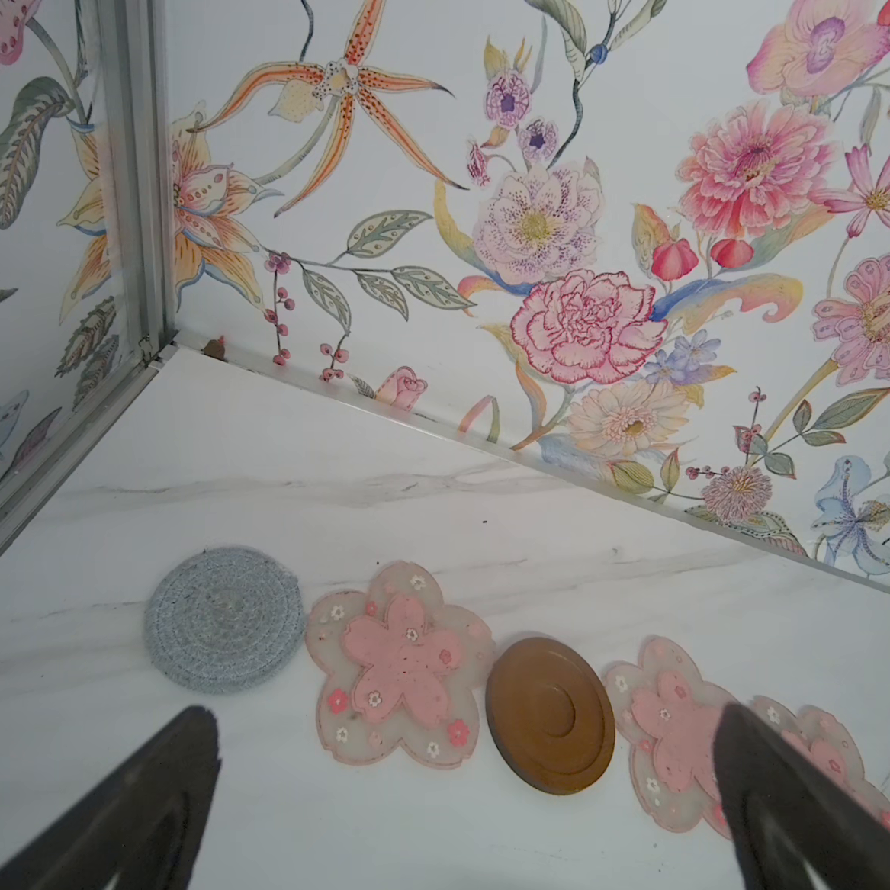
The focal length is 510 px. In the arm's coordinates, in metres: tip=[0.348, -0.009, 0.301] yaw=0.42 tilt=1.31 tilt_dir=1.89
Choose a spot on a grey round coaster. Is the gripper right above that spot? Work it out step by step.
Grey round coaster: pixel (223, 619)
Going straight down, the gripper lands: below the image
Gap right in the image ~ -0.085 m
Gap up in the image ~ 0.164 m
Image right, in the arm's axes = (cos(yaw), sin(yaw)) = (cos(0.42), sin(0.42)) = (0.913, 0.408)
Image up, in the arm's axes = (-sin(yaw), cos(yaw)) = (-0.408, 0.913)
Move = gap right * image right + gap up * image up = -0.085 * (0.913, 0.408) + 0.164 * (-0.408, 0.913) = (-0.145, 0.115) m
Target = tip + move = (0.348, -0.009) + (-0.145, 0.115) = (0.203, 0.106) m
Distance to move = sqrt((-0.145)**2 + 0.115**2) = 0.185 m
Lined up (within 0.02 m)? 0.185 >= 0.02, so no
